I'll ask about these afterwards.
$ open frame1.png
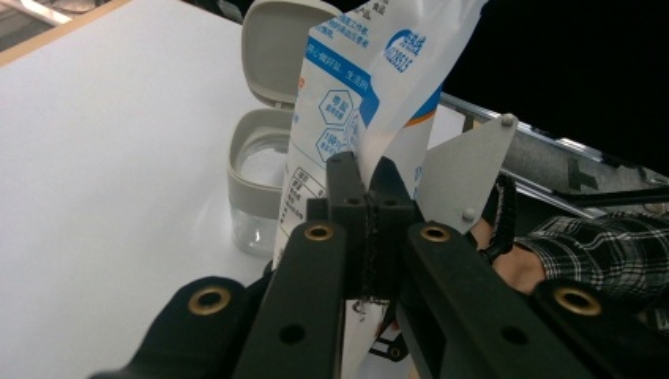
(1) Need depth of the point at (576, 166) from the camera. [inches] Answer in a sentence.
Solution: The range from the camera to the point at (576, 166) is 61.2 inches.
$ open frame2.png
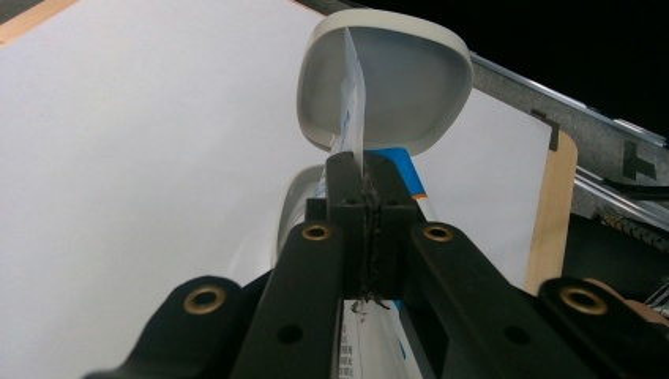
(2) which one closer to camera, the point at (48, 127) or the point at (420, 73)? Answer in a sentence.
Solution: The nearer to the camera, of the point at (48, 127) and the point at (420, 73), is the point at (420, 73).
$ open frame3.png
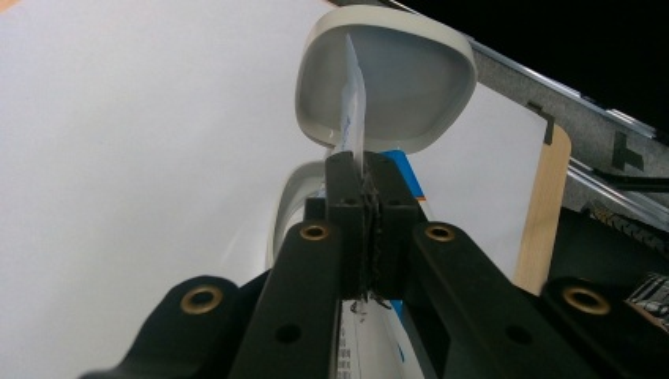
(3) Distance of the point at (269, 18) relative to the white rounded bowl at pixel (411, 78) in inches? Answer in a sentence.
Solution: The actual distance between the white rounded bowl at pixel (411, 78) and the point at (269, 18) is close to 10.8 inches.
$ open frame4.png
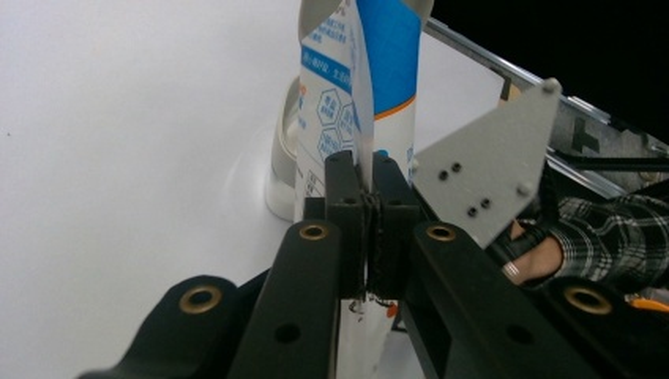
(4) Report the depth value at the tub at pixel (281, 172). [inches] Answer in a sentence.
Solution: The range from the camera to the tub at pixel (281, 172) is 8.7 inches.
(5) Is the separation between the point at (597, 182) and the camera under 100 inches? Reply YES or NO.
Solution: YES.
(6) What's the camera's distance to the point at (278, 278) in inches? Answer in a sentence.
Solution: The camera sees the point at (278, 278) at a depth of 2.5 inches.
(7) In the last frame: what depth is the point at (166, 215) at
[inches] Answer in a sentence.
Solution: The depth of the point at (166, 215) is 10.5 inches.
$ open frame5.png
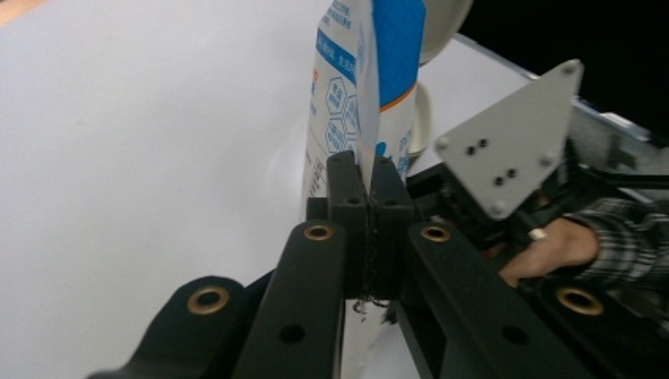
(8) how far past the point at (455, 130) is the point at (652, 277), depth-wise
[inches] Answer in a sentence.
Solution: The difference in camera distance, the point at (652, 277) minus the point at (455, 130), is 3.3 inches.
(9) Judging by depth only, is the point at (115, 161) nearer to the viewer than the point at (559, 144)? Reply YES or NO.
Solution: NO.
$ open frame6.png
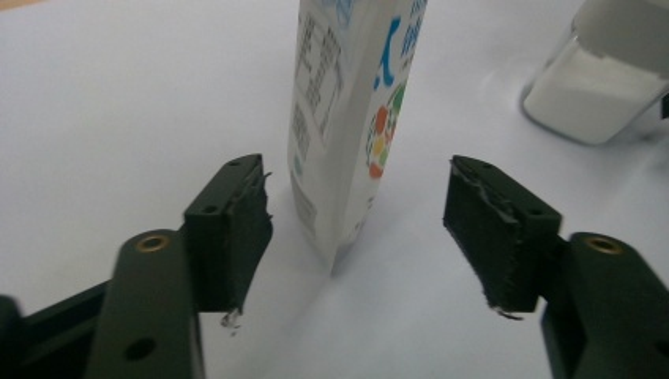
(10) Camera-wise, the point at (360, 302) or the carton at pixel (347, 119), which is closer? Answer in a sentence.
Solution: The nearer to the camera, of the point at (360, 302) and the carton at pixel (347, 119), is the carton at pixel (347, 119).
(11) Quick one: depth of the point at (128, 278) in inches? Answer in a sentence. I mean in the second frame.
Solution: The depth at the point at (128, 278) is 9.3 inches.
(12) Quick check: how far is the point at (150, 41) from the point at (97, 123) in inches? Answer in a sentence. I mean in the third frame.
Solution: distance from the point at (150, 41) to the point at (97, 123) is roughly 3.9 inches
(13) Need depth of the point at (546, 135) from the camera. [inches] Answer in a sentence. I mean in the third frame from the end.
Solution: The point at (546, 135) lies at roughly 6.3 inches from the camera.
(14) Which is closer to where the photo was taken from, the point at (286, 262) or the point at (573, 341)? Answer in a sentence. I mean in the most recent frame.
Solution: Looking at the point at (286, 262) and the point at (573, 341), the camera sits closer to the point at (573, 341).
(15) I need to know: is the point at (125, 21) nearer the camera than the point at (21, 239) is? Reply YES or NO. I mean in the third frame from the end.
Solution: NO.
